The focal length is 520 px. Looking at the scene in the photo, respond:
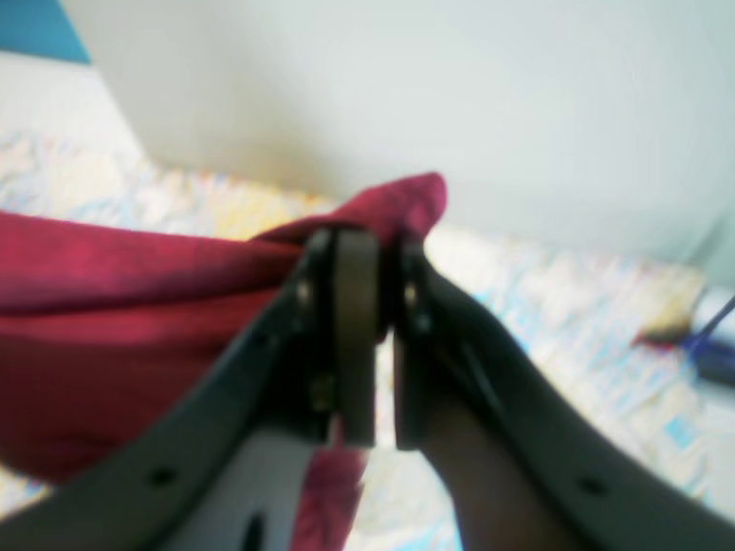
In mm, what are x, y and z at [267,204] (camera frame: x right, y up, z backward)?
(-123, 88, -651)

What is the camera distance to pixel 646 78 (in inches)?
15.83

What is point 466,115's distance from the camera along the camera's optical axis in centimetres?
48.1

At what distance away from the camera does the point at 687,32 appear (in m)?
0.367

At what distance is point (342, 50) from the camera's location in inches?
18.35

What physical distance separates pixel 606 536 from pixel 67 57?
1.010 metres

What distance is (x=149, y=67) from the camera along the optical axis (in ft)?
1.820

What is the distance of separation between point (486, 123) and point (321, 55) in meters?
0.162

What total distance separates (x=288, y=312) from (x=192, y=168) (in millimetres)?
642

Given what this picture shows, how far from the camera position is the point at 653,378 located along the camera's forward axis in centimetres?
50.1

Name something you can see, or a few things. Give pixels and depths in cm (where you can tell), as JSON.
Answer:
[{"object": "pale wall", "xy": [478, 83], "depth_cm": 45.2}, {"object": "counter", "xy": [555, 330], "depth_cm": 53.6}, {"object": "t-shirt", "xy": [32, 330]}]

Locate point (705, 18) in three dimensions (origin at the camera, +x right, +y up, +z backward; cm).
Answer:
(23.1, 17.6, -35.6)

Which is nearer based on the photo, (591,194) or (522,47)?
(522,47)

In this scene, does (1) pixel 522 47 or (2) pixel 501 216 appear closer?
(1) pixel 522 47

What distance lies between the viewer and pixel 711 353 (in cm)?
49.5

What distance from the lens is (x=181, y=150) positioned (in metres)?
0.657

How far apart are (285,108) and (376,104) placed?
0.335ft
